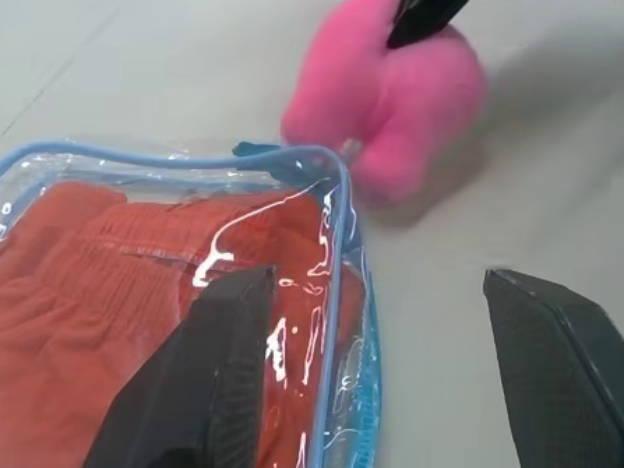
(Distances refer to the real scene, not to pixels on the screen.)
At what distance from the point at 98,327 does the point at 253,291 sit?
0.15 m

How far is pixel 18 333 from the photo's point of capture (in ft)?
0.70

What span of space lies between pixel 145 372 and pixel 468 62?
23.2 centimetres

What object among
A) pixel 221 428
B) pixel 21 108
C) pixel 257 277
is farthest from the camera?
pixel 21 108

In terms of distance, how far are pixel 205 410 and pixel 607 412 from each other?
0.05m

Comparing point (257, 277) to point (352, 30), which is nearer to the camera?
point (257, 277)

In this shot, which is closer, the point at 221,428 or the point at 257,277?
the point at 221,428

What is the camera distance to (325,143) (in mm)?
264

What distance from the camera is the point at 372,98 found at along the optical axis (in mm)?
255

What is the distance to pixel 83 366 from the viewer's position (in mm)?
204

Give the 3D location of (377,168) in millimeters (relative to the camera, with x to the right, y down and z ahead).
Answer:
(32, -31, 263)

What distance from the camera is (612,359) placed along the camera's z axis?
6.5 cm

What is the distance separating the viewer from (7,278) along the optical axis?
23.1cm

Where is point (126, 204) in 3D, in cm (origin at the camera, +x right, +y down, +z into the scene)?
(-8.4, -1.3, 25.4)

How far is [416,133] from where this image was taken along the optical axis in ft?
0.84

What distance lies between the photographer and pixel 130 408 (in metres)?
0.07

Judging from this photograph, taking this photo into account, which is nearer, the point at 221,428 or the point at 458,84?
the point at 221,428

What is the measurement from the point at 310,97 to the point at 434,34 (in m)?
0.07

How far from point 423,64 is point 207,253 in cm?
12.9

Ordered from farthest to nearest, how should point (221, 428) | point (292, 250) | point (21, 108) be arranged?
point (21, 108) > point (292, 250) > point (221, 428)

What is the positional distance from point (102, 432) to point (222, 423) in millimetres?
13

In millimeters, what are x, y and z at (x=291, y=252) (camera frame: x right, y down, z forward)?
(-8, 7, 224)

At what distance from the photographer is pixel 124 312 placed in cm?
21.6
